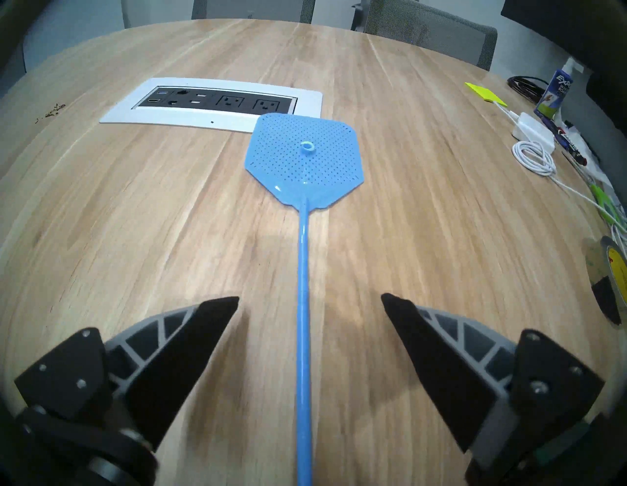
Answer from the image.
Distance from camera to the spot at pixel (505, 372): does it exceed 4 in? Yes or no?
no
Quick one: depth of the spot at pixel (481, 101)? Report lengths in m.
0.406 m
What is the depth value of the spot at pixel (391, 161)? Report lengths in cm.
23.2 cm
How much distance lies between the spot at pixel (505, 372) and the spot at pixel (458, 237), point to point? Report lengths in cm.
15.1 cm
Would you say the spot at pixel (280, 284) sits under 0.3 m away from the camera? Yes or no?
yes
